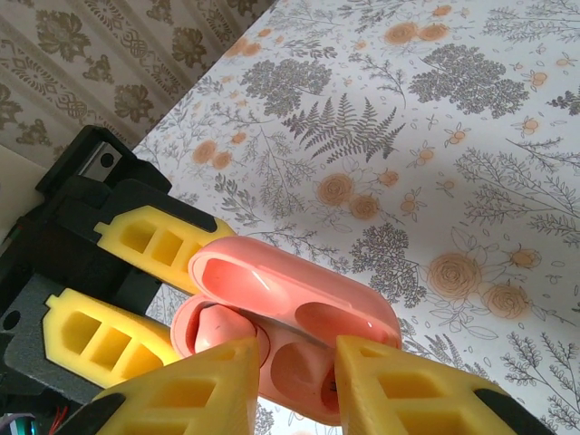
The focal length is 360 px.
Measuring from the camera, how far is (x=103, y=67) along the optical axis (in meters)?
0.562

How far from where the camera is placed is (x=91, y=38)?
0.532m

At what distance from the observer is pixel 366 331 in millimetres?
92

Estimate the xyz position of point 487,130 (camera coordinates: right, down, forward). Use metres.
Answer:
(0.191, -0.085, 0.344)

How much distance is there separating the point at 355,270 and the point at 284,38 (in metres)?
0.407

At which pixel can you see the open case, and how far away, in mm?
(276, 290), 92 mm

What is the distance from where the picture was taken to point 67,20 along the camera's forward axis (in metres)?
0.504

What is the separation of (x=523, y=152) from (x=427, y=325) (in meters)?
0.182

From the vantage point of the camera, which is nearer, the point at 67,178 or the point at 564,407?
the point at 67,178

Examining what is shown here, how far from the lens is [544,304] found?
26.1cm

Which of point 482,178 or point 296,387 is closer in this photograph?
point 296,387

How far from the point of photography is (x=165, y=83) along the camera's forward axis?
638 mm

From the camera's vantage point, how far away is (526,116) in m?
0.335

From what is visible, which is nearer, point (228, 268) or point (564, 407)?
point (228, 268)

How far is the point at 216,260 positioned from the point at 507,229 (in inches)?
11.18

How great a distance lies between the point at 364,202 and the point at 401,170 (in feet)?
0.164

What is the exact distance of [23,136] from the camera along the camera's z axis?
535 mm

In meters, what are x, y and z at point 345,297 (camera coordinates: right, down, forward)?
(0.013, 0.020, 0.088)
